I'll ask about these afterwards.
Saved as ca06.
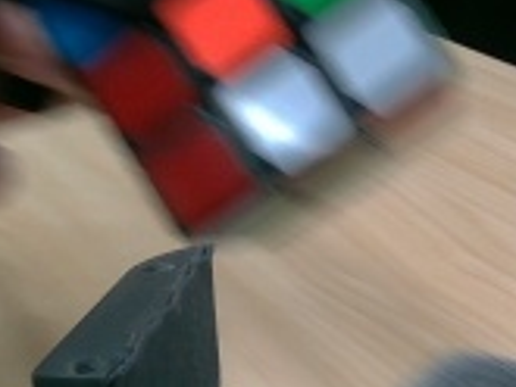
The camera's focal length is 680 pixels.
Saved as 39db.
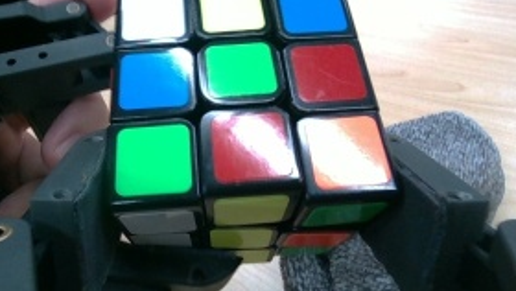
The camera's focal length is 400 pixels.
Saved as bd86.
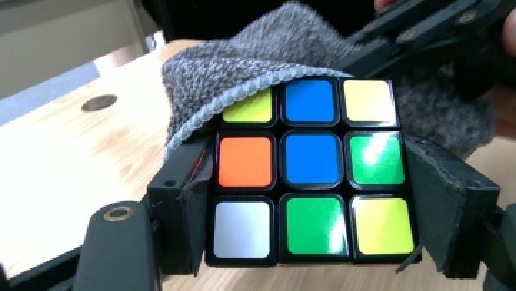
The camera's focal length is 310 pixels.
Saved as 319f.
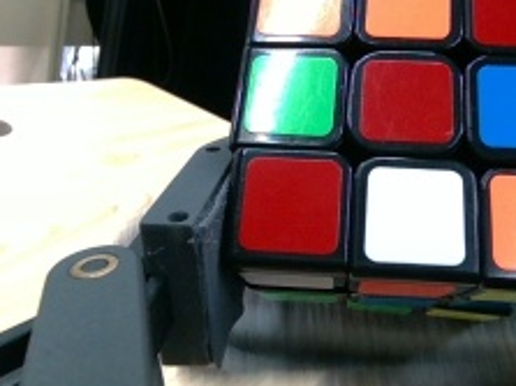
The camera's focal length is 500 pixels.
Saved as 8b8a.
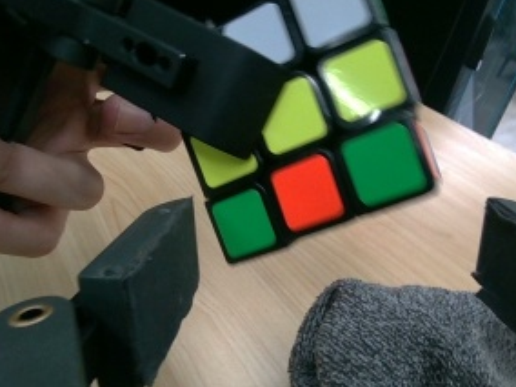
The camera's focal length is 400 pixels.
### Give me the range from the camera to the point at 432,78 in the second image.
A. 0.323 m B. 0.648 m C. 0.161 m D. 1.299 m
A

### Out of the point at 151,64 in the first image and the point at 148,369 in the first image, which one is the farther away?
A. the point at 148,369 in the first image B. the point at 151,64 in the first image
B

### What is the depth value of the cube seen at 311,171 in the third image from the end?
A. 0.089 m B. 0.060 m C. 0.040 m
A

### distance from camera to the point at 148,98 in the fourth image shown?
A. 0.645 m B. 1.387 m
A

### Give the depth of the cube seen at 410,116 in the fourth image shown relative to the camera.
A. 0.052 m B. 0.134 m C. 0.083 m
C

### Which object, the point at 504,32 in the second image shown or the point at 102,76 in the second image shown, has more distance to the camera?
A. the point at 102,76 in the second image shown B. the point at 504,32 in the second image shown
B

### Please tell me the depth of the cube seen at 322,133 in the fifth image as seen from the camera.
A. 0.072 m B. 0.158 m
A

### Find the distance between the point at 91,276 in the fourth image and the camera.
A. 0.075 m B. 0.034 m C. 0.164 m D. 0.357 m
A

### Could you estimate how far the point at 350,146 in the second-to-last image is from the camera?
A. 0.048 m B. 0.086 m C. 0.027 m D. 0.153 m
B

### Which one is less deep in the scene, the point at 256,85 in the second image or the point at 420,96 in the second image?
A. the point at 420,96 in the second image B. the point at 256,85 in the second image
B

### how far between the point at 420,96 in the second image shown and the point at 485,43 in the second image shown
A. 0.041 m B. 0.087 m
B

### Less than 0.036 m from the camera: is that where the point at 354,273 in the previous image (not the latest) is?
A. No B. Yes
A

